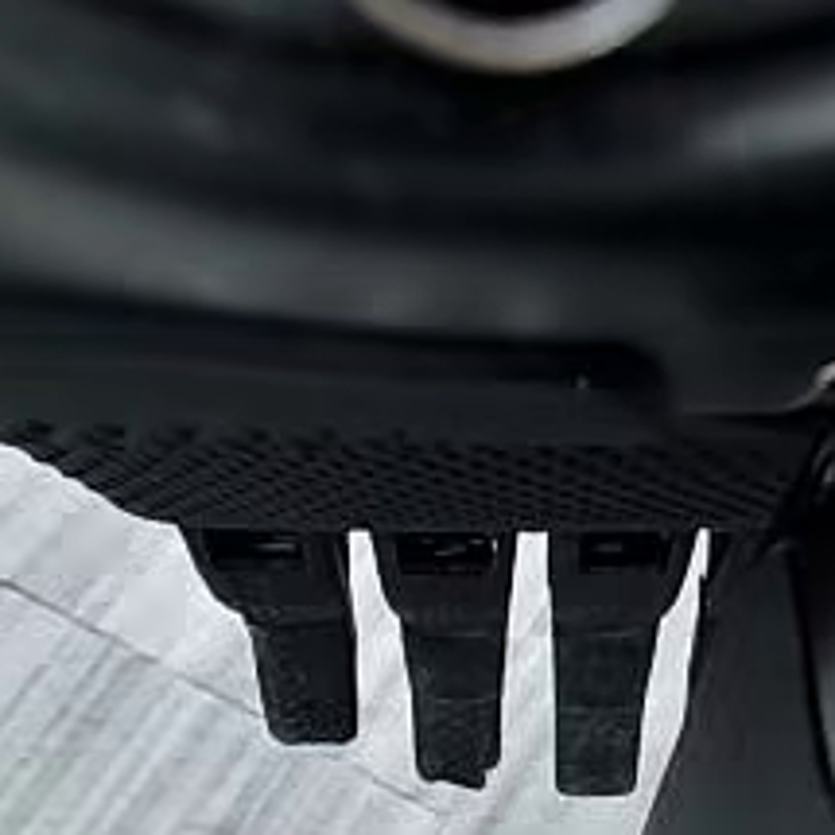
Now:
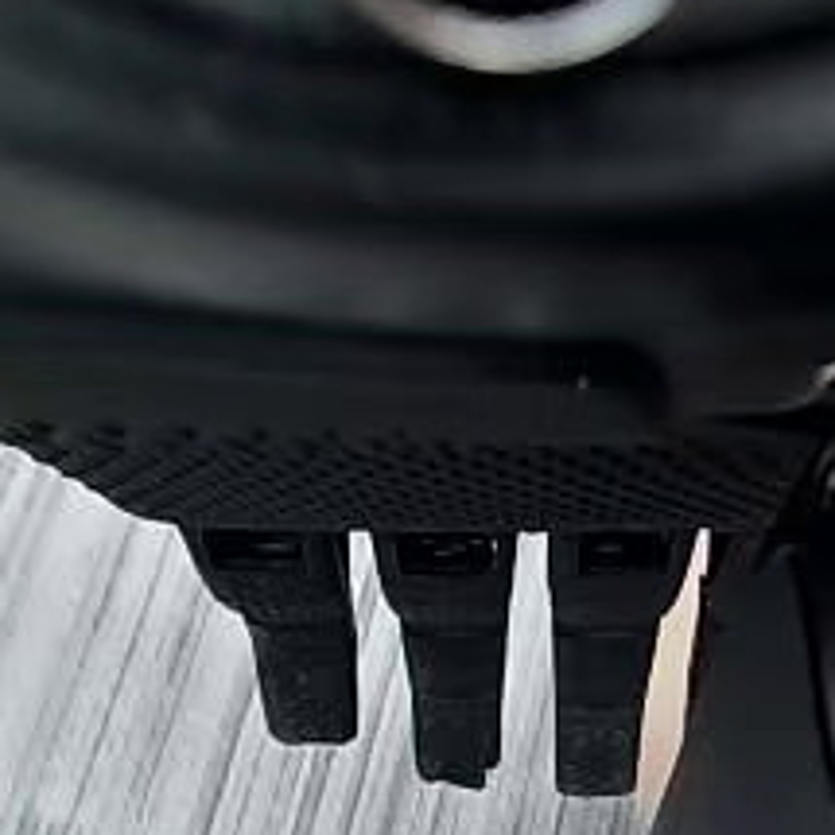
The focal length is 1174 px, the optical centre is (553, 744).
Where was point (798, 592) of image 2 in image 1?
on the gripper
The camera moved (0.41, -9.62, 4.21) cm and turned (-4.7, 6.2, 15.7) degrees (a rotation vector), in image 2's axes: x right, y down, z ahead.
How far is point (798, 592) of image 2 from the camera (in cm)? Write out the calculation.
Match in image 1: it moves with the camera, so can't triangulate
Depth ≈ 6.4 cm
